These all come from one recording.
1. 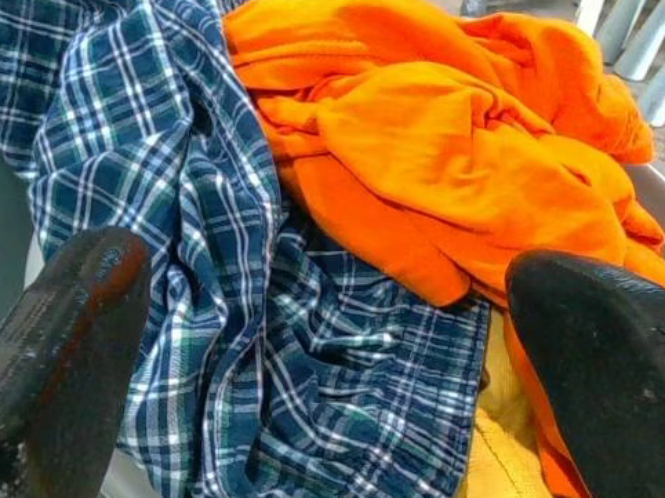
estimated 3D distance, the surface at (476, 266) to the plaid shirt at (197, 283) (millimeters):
90
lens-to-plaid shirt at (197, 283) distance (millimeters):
176
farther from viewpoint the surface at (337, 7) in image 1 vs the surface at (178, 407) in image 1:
surface at (337, 7) in image 1
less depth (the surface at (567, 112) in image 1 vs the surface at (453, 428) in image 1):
surface at (453, 428) in image 1
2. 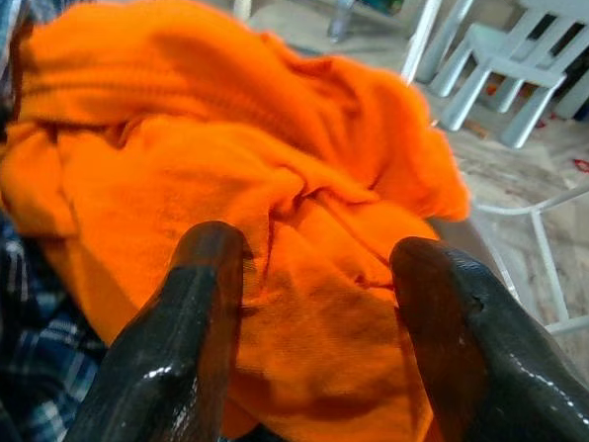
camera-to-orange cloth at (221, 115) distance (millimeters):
162
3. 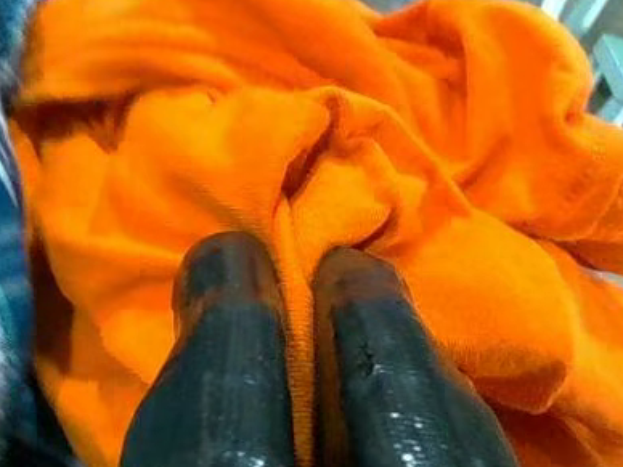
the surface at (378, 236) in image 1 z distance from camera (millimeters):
201
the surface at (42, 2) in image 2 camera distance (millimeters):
215
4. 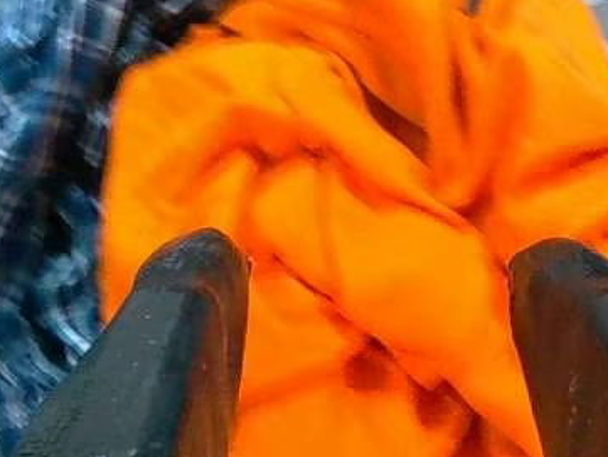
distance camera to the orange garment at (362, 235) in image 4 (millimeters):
165
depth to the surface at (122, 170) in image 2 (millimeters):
116
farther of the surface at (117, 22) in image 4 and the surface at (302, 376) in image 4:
surface at (117, 22) in image 4
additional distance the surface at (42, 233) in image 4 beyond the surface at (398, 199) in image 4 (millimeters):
52
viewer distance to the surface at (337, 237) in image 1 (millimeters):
210
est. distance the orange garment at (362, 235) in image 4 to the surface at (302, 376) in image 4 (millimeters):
37
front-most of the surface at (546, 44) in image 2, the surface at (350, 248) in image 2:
surface at (350, 248) in image 2
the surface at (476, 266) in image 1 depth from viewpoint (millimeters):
186
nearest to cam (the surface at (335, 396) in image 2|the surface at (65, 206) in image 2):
surface at (335, 396) in image 2
